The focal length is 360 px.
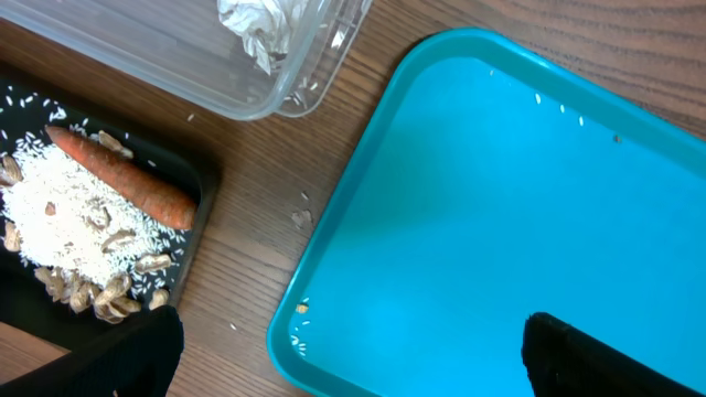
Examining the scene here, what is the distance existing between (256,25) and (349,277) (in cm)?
18.8

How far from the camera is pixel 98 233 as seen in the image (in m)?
0.286

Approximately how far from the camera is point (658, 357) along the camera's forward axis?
28.0 cm

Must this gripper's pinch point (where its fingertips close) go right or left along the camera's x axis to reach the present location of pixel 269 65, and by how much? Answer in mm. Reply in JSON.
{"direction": "left", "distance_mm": 49}

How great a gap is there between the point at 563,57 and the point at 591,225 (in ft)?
0.392

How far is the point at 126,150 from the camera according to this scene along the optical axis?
26.7 centimetres

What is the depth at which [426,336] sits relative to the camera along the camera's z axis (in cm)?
29.5

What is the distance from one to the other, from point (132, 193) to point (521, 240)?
0.930 feet

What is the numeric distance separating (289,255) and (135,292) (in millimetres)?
139

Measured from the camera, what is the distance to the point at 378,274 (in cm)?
28.3

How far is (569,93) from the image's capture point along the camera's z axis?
227 millimetres

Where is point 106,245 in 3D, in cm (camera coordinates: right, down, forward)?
(-20.1, 3.7, 28.7)

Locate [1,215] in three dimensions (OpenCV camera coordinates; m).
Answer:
(-0.294, 0.013, 0.296)

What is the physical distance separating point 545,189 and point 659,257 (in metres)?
0.100

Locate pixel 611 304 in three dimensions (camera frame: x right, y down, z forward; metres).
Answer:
(0.197, 0.081, 0.272)

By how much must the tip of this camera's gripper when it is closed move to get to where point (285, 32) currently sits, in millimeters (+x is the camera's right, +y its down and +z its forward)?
(-38, -128, 105)

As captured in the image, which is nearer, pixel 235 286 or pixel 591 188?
pixel 591 188

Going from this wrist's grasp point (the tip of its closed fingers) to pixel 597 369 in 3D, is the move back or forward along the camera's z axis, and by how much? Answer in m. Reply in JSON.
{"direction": "back", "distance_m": 0.027}

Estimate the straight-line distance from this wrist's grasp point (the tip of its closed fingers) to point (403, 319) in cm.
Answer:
21.1

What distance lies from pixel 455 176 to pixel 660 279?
0.173 meters

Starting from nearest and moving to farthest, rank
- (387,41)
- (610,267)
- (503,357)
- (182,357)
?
(387,41) → (610,267) → (503,357) → (182,357)

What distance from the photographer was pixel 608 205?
25.2cm

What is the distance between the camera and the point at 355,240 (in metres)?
0.277

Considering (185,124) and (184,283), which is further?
(184,283)

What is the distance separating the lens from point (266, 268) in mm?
292

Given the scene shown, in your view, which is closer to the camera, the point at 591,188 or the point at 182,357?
the point at 591,188

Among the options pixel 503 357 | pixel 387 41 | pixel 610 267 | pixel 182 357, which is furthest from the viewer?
pixel 182 357
